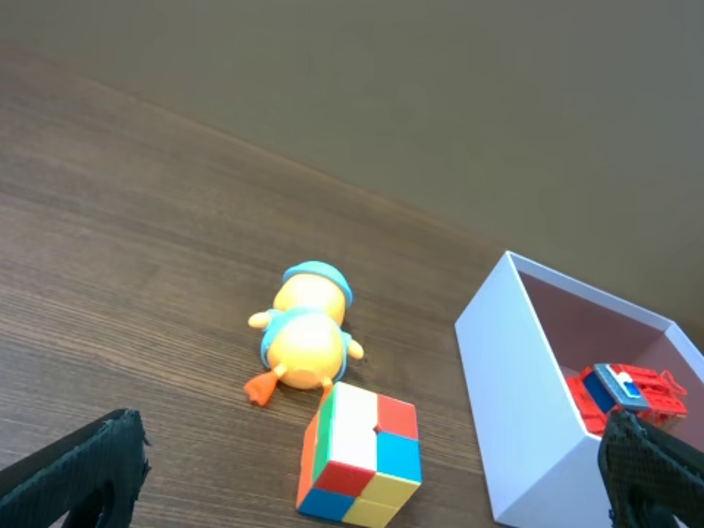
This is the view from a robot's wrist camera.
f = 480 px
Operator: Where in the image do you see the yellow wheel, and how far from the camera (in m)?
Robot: Not in this picture.
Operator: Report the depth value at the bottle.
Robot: Not in frame.
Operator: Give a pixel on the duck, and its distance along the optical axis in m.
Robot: (304, 330), 0.296 m
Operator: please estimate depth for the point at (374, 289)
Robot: Approximately 0.441 m.
